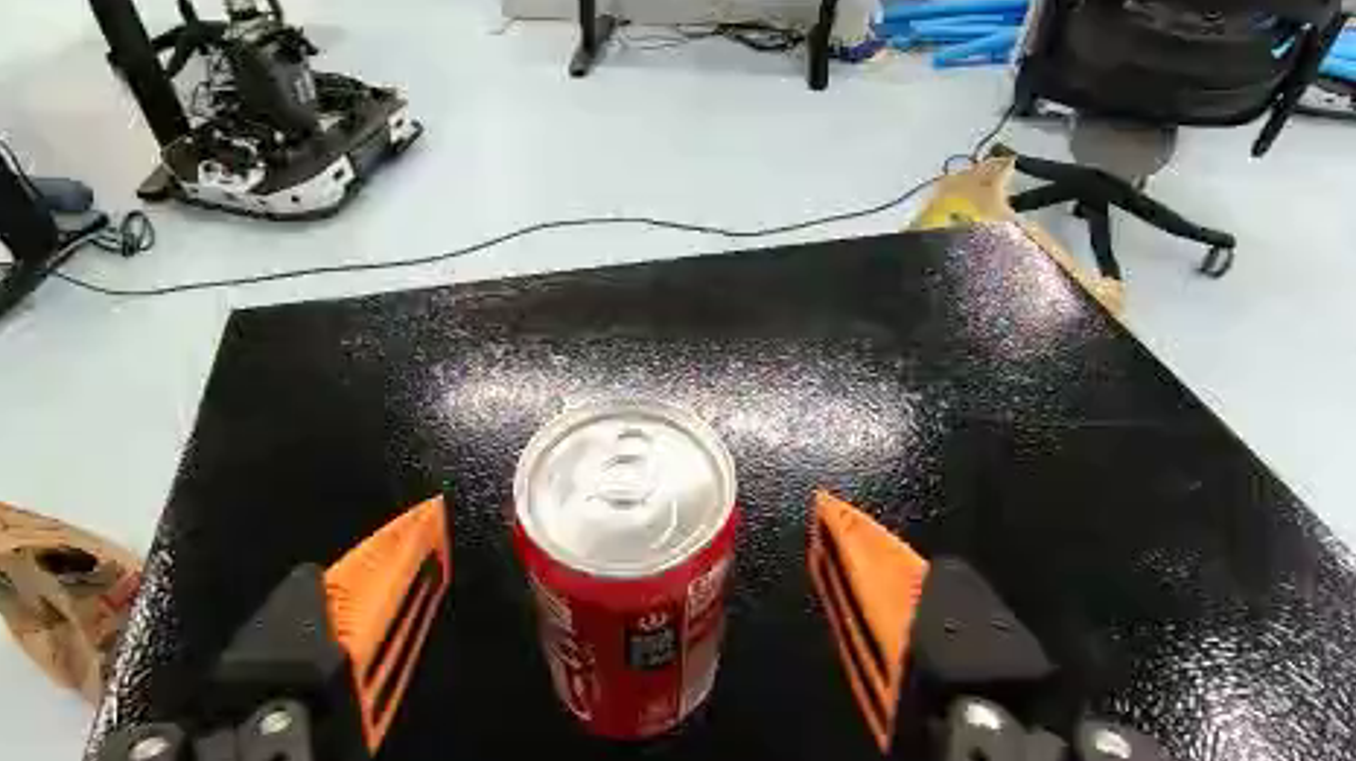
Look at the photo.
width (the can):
5 centimetres
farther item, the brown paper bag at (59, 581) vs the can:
The brown paper bag
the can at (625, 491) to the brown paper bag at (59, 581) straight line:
95 centimetres
